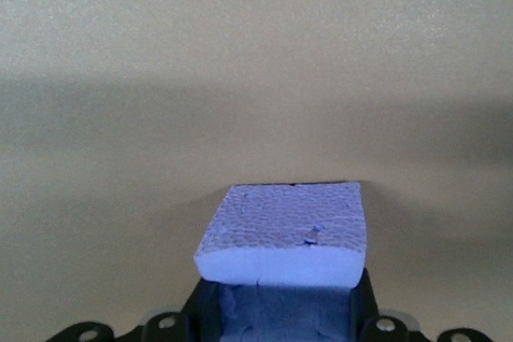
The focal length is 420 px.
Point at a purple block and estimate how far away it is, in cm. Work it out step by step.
Pixel: (284, 236)
Opposite edges: (204, 234), (366, 234)
Apparent span = 366 − 204 = 162 px
Actual span ≈ 5.8 cm
Distance = focal length × actual span / apparent span = 420 × 5.8 / 162 = 15.0 cm
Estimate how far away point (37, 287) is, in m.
0.197
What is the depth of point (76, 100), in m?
0.181
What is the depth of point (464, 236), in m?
0.208
